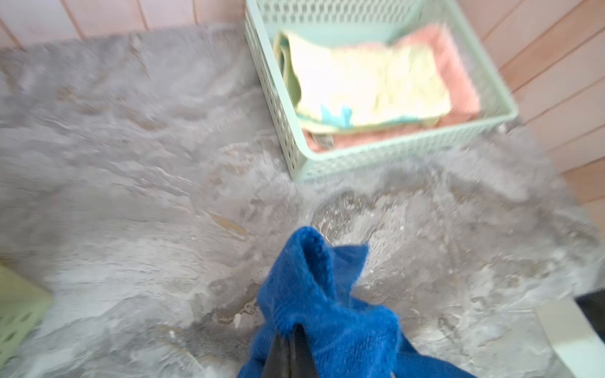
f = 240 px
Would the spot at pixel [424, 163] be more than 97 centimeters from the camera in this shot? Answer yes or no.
No
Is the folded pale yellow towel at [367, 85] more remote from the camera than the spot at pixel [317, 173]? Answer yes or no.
Yes
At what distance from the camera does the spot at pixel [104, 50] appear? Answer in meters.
Approx. 0.304 meters
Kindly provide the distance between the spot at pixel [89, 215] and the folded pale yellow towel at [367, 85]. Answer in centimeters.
Approx. 37.2 centimeters
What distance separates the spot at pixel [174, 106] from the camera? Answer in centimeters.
Approx. 30.5 centimeters
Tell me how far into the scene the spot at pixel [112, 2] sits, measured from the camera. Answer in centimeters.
Approx. 29.5 centimeters
